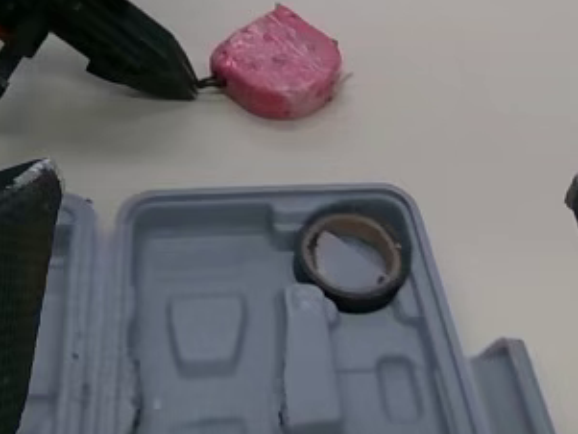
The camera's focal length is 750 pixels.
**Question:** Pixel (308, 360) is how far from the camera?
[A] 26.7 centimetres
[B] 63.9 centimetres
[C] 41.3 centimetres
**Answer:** [A]

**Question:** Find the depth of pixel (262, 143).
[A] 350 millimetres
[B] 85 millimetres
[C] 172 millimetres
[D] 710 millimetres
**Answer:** [A]

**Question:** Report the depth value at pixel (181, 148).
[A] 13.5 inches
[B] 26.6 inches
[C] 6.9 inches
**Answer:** [A]

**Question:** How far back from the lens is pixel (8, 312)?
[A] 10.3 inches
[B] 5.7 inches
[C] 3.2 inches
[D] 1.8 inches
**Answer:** [C]

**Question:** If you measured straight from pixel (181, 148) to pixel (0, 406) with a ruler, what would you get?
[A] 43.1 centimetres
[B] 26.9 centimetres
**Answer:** [B]

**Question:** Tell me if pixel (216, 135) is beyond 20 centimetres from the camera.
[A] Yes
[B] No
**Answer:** [A]

